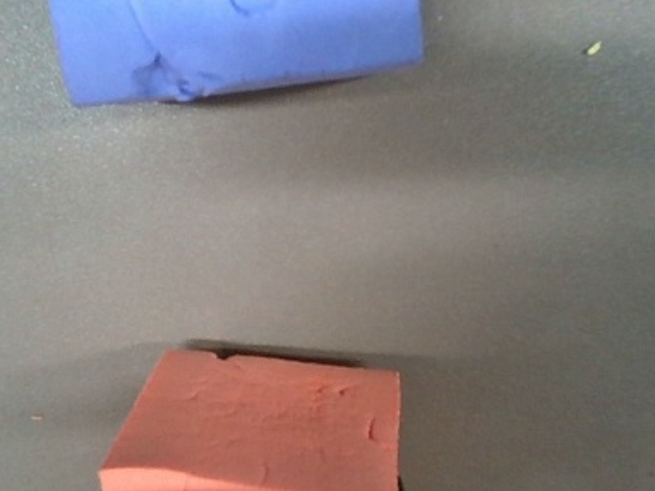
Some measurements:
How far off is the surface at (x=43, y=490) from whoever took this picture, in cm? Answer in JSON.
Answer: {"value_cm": 19.7}
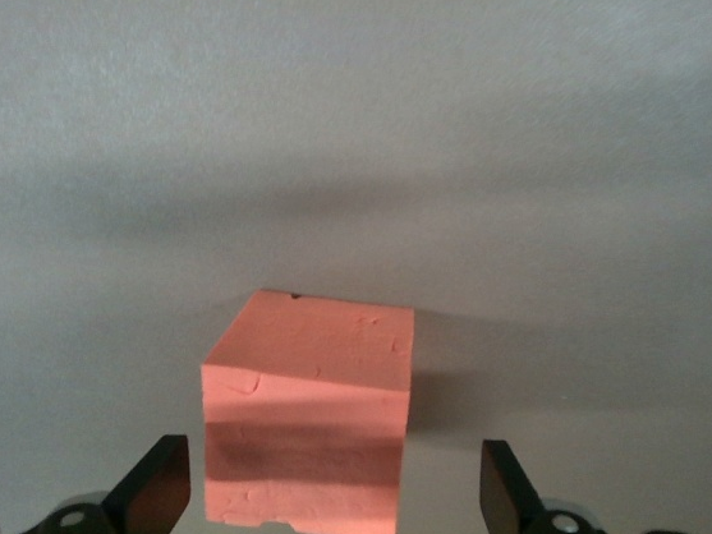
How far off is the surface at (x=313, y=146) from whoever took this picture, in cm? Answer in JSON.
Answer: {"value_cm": 17.4}
